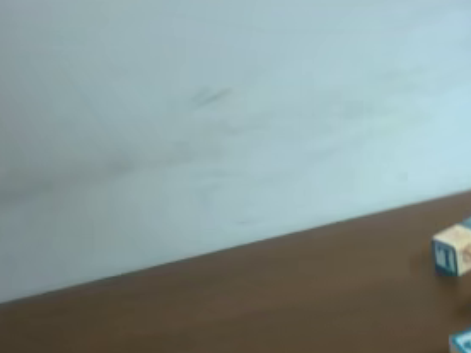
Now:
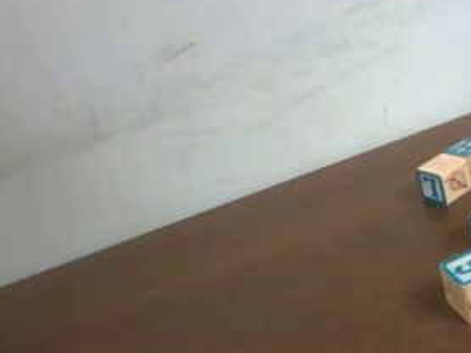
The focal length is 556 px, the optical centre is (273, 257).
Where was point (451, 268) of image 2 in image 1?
[460, 342]
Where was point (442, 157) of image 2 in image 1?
[458, 229]
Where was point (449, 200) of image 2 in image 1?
[461, 271]
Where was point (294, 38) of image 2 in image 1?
[326, 98]
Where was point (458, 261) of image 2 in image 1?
[467, 336]
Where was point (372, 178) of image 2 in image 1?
[387, 239]
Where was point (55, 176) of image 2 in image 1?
[78, 200]
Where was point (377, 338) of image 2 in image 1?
out of view
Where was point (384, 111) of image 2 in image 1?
[404, 176]
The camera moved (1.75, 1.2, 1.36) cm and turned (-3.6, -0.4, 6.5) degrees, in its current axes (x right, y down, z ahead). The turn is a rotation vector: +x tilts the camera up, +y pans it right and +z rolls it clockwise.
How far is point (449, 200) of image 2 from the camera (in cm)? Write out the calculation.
In image 1: (461, 271)
Lens distortion: small
Corrected for the turn = (461, 271) rotated by (3.6, 0.4, -6.5) degrees = (464, 214)
Disparity in x = 464 − 449 = 15 px
Pixels from centre = 464 − 273 = 191 px
Depth = (focal length × move right − pixels from centre × move ahead) ÷ disparity = (556 × 1.75 − 191 × 1.36) ÷ 15 = (973 − 259.76) ÷ 15 = 713.24 ÷ 15 = 47.5 cm
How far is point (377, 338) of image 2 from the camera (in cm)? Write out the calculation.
In image 1: out of view, so can't triangulate
Depth by eye ≈ 36.5 cm
